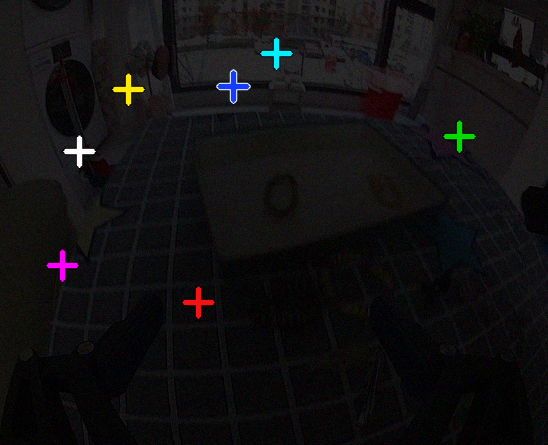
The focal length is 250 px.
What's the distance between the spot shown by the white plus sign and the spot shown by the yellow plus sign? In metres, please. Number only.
0.62

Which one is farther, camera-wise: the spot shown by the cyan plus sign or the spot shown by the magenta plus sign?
spot shown by the cyan plus sign

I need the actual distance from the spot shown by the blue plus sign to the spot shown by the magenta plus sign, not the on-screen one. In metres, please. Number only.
1.87

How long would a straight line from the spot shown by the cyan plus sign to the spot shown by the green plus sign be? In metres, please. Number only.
1.61

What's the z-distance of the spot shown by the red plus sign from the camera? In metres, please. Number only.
0.19

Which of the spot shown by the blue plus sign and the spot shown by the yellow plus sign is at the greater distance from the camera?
spot shown by the blue plus sign

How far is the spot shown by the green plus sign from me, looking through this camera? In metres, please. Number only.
1.45

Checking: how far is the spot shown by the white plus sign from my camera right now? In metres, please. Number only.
1.13

